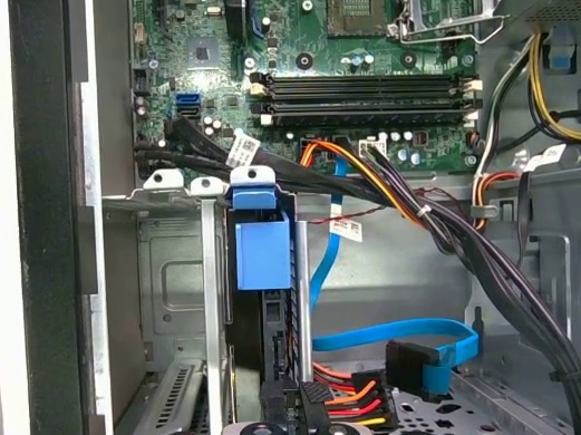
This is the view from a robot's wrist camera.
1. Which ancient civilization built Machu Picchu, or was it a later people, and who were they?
Machu Picchu was built by the Inca in the 15th century, so it isn't truly ancient.
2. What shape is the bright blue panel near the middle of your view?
Roughly rectangular
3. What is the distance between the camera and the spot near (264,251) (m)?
0.172
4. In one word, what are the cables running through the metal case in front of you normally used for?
Connecting
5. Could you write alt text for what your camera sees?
The inside of an open computer case, with a green circuit board, bundled cables and blue plastic parts.
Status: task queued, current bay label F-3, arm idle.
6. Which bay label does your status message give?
The status message gives the bay label as F-3.
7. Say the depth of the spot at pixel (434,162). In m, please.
0.329
